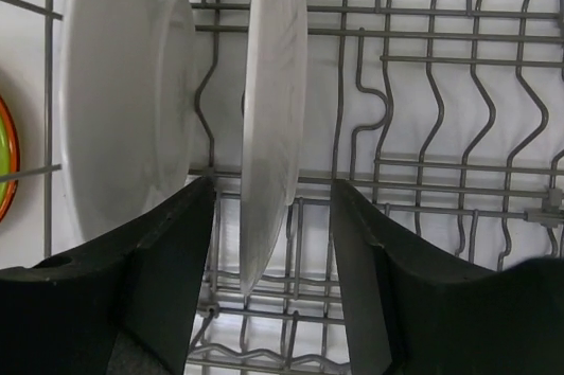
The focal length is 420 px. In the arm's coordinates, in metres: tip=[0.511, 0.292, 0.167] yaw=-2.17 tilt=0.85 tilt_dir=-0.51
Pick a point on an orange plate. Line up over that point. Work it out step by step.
Orange plate: pixel (12, 145)
Spot straight below the gripper: (270, 188)
Error right in the picture ≈ -0.206 m
Error up in the picture ≈ 0.008 m
Picture right, in the arm's axes = (cos(yaw), sin(yaw)) = (cos(-2.17), sin(-2.17)) = (-0.564, -0.826)
Picture up, in the arm's axes = (-sin(yaw), cos(yaw)) = (0.826, -0.564)
Move = error right · picture right + error up · picture up = -0.206 · (-0.564, -0.826) + 0.008 · (0.826, -0.564) = (0.123, 0.166) m
New position = tip + move = (0.511, 0.292) + (0.123, 0.166) = (0.634, 0.458) m
Distance to move = √(0.123² + 0.166²) = 0.207 m
Lined up before moving (within 0.02 m)? 0.207 ≥ 0.02, so no
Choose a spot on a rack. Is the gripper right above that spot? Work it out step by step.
Rack: pixel (447, 11)
Spot straight below the gripper: (270, 188)
Error right in the picture ≈ 0.098 m
Error up in the picture ≈ 0.098 m
Picture right, in the arm's axes = (cos(yaw), sin(yaw)) = (cos(-2.17), sin(-2.17)) = (-0.564, -0.826)
Picture up, in the arm's axes = (-sin(yaw), cos(yaw)) = (0.826, -0.564)
Move = error right · picture right + error up · picture up = 0.098 · (-0.564, -0.826) + 0.098 · (0.826, -0.564) = (0.026, -0.136) m
New position = tip + move = (0.511, 0.292) + (0.026, -0.136) = (0.537, 0.156) m
Distance to move = √(0.026² + (-0.136)²) = 0.138 m
Lined up (within 0.02 m)? 0.138 ≥ 0.02, so no
